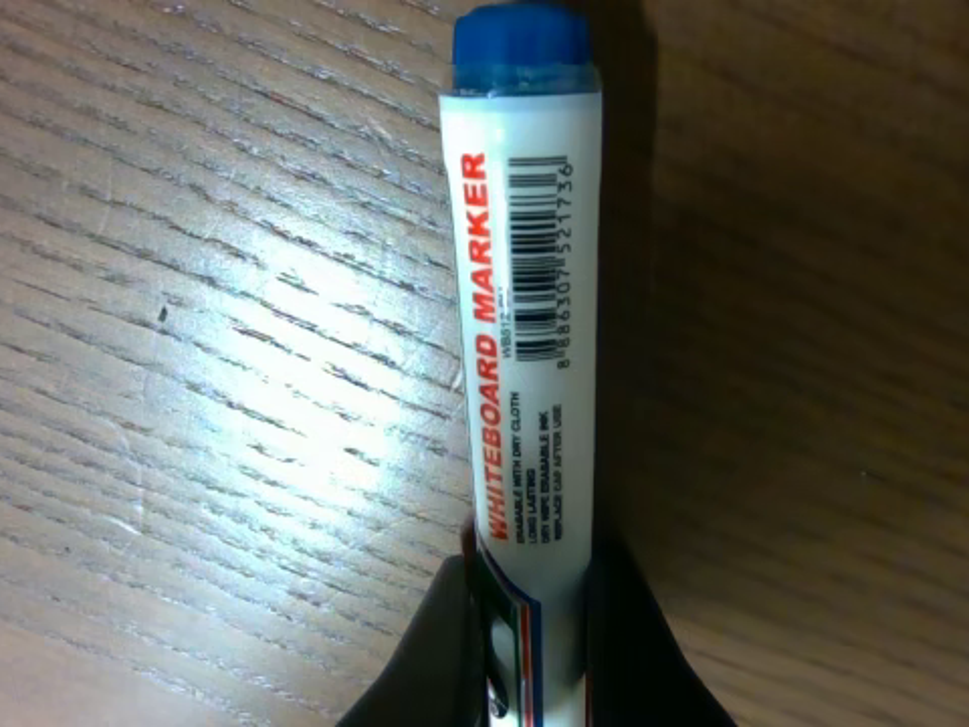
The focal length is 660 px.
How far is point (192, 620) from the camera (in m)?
0.11
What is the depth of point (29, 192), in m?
0.08
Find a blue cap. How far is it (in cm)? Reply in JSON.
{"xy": [525, 33], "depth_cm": 6.0}
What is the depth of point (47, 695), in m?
0.12
